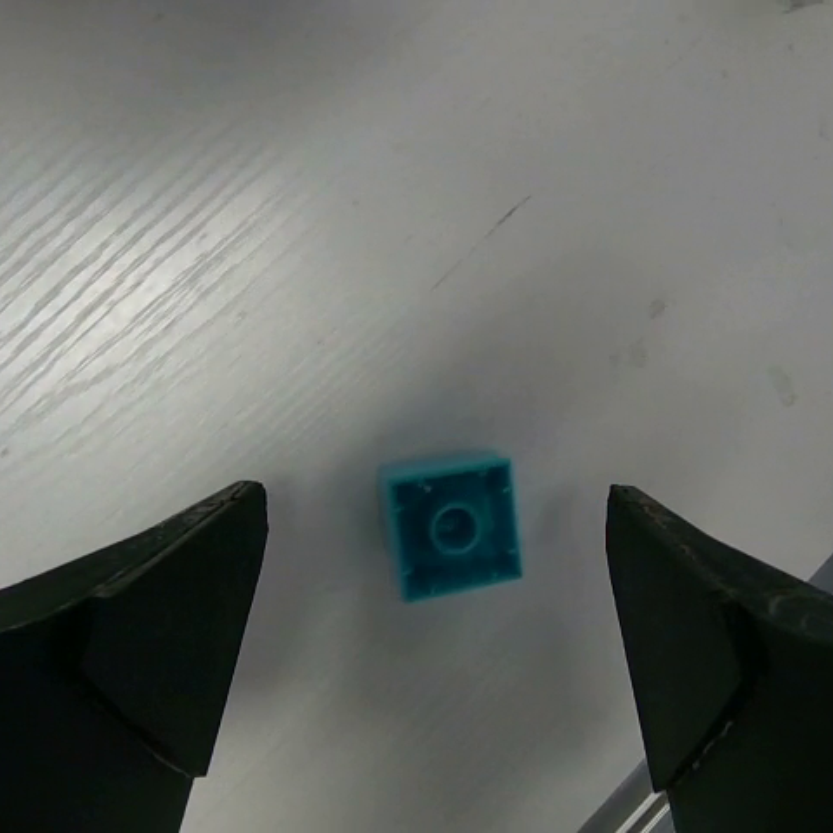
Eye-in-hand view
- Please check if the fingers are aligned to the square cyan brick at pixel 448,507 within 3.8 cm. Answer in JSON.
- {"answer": true}
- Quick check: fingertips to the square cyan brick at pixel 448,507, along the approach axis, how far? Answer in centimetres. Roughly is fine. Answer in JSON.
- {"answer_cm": 1}
